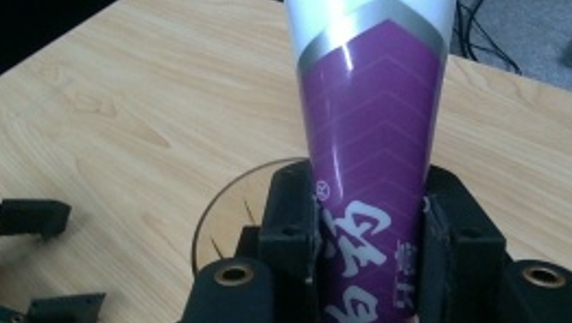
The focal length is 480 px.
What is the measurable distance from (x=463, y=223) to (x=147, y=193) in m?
0.303

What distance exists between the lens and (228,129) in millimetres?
376

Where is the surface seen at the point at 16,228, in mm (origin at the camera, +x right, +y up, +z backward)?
(-175, -44, -316)

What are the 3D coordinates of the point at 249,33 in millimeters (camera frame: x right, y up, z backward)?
(-34, 121, -460)

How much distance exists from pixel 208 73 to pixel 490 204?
26.4cm

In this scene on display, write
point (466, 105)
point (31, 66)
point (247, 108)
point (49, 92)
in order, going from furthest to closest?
point (31, 66) → point (49, 92) → point (247, 108) → point (466, 105)

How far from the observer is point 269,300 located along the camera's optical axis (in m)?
0.066

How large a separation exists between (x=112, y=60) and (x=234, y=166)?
20.6 centimetres

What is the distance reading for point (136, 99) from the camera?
0.425 metres

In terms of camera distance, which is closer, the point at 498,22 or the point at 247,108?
the point at 247,108

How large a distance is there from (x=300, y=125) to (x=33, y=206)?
0.190 m

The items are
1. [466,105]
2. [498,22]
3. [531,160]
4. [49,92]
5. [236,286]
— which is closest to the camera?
[236,286]

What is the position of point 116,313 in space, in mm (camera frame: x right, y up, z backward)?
(-101, -92, -288)

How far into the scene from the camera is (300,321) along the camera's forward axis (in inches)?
2.99

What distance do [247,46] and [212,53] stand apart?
3.3 cm

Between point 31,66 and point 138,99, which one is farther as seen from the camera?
point 31,66

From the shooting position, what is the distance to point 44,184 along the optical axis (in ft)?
1.229

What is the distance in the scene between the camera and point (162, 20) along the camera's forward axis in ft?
1.658

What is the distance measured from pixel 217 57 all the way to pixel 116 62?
0.337ft

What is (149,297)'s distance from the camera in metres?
0.291

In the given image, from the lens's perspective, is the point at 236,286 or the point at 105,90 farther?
the point at 105,90

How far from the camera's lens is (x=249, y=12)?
48.6 cm

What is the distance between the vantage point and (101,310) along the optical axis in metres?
0.291
